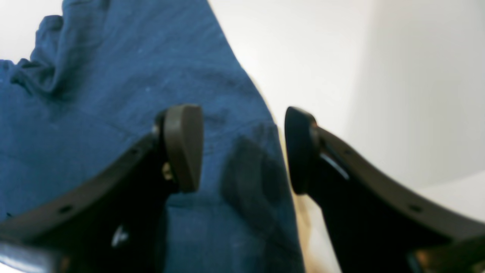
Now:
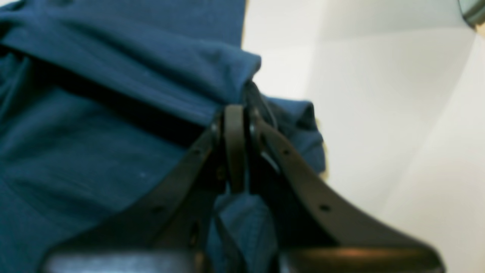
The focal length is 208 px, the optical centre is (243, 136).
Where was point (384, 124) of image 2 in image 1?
out of view
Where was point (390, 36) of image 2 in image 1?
[466, 175]
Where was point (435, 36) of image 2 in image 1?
out of view
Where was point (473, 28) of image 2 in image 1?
out of view
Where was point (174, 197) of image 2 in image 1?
on the gripper
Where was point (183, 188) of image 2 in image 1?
on the gripper
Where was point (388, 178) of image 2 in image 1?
out of view
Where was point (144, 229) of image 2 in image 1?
on the gripper
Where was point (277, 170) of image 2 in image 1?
on the gripper
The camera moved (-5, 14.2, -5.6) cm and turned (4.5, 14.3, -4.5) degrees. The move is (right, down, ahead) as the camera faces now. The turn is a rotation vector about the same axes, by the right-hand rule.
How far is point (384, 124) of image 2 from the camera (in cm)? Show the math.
In image 1: out of view, so can't triangulate
Depth by eye ≈ 17.7 cm
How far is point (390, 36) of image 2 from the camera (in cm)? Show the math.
In image 1: (466, 175)
Lens distortion: too large to triangulate
Depth by eye ≈ 20.4 cm
